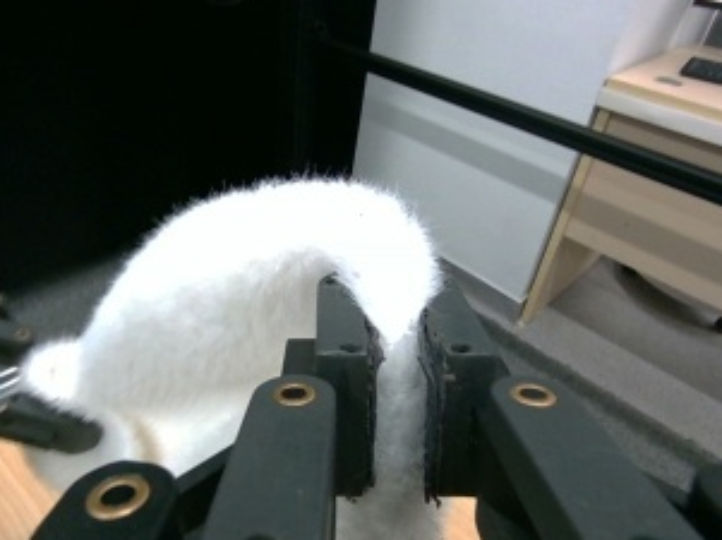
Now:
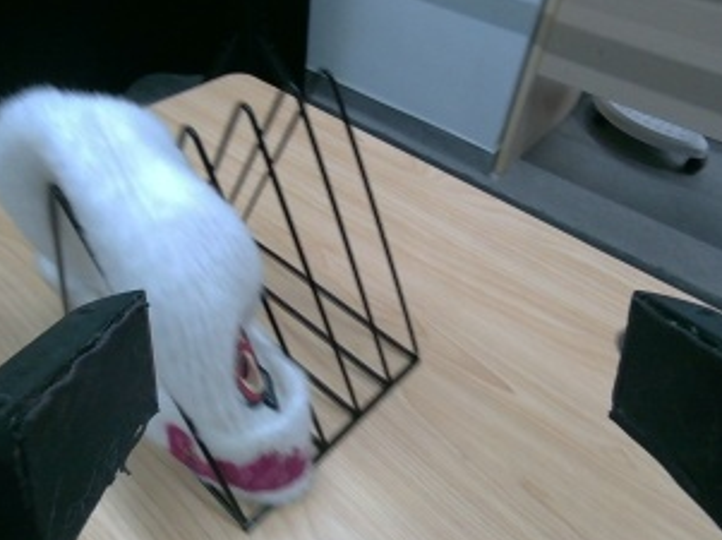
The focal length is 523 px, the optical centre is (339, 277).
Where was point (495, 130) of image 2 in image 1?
[523, 282]
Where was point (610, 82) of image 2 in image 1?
[636, 253]
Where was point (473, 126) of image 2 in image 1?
[502, 275]
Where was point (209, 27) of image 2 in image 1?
[257, 162]
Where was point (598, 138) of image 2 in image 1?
[627, 287]
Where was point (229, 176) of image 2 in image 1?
hidden
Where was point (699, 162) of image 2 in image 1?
out of view
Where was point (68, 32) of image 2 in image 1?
[129, 169]
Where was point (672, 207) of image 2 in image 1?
[704, 369]
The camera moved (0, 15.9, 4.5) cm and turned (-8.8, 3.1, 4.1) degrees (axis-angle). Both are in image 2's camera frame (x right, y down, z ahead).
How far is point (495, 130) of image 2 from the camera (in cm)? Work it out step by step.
Match in image 1: (523, 282)
Lens distortion: small
With the camera's turn undone = (523, 282) rotated by (8.8, -3.1, -4.1) degrees = (491, 190)
Disparity in y = 190 - 130 = 60 px
Pixels from centre = 190 - 277 = -87 px
Depth = (focal length * move down - pixels from centre * move ahead) / disparity = (523 * 15.9 - (-87) * 4.5) / 60 = (8315.7 - (-391.5)) / 60 = 8707.2 / 60 = 145.1 cm
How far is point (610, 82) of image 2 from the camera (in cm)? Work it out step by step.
Match in image 1: (636, 253)
Lens distortion: small
With the camera's turn undone = (636, 253) rotated by (8.8, -3.1, -4.1) degrees = (600, 153)
Disparity in y = 153 - 82 = 71 px
Pixels from centre = 153 - 277 = -124 px
Depth = (focal length * move down - pixels from centre * move ahead) / disparity = (523 * 15.9 - (-124) * 4.5) / 71 = (8315.7 - (-558)) / 71 = 8873.7 / 71 = 125.0 cm
